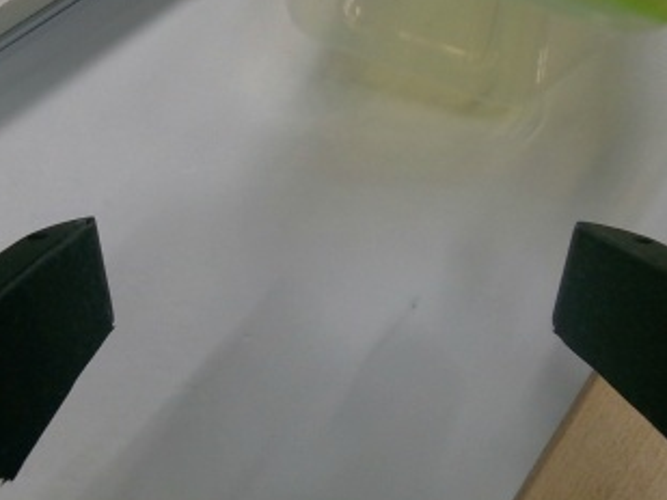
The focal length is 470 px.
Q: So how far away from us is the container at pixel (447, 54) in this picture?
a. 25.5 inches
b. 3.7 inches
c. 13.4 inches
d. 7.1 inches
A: d
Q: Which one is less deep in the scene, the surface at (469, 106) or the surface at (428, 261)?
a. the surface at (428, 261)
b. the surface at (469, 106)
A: a
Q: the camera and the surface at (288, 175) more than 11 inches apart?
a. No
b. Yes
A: a
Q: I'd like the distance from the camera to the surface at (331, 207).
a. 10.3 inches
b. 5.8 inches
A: b
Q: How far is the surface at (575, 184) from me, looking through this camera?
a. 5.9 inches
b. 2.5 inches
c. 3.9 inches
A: a
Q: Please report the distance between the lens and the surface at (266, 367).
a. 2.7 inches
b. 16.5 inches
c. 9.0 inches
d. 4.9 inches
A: d
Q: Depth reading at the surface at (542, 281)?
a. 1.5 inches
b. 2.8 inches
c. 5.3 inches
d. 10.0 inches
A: c
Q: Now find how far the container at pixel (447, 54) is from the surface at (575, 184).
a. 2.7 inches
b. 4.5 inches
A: a
